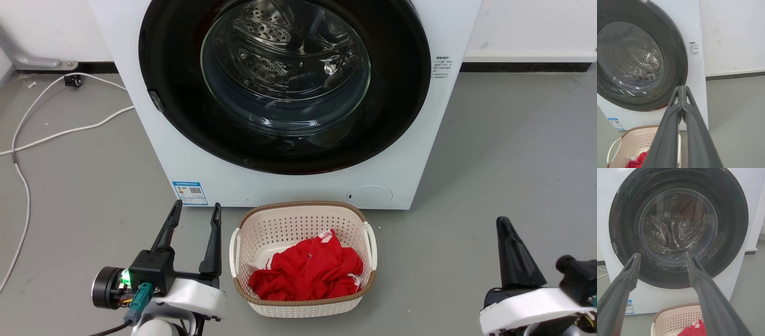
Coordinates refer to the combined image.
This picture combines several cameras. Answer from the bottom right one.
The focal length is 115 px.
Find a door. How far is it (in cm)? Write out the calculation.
Position in the image: (624, 226)
Endpoints: (609, 228), (747, 228)
Size in the image = 747 - 609 = 138 px
Real size ~ 48.9 cm
Distance from the camera = focal length * real size / size in the image = 115 * 48.9 / 138 = 40.8 cm
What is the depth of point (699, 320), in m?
0.55
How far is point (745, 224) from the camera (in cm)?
39.8
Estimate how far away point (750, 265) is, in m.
1.05
